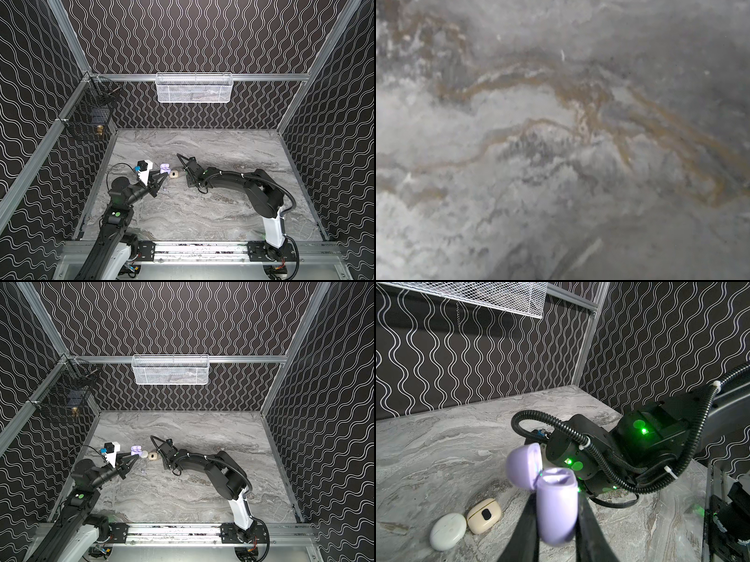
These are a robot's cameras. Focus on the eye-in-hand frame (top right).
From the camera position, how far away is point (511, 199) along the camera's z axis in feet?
0.335

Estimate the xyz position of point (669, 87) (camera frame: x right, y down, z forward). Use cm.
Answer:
(2.9, -1.4, 10.8)

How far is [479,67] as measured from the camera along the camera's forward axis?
10.4 centimetres

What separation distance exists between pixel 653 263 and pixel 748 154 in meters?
0.038

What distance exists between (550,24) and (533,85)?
17 mm

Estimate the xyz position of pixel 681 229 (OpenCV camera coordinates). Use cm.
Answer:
(3.1, 2.2, 10.5)

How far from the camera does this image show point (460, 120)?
4.04 inches

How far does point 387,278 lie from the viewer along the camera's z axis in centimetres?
9.8

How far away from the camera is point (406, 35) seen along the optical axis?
0.103 meters

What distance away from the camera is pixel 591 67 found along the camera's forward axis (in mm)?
106

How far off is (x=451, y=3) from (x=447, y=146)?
0.039 m

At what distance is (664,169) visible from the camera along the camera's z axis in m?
0.106

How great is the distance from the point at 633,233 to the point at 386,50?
0.083 meters

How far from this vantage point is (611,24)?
0.354ft

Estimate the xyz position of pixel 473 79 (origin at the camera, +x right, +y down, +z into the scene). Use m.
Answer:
(-0.026, -0.016, 0.104)

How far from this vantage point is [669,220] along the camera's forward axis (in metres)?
0.105

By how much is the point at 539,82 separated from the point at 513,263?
47 mm

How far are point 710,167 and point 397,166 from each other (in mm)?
85
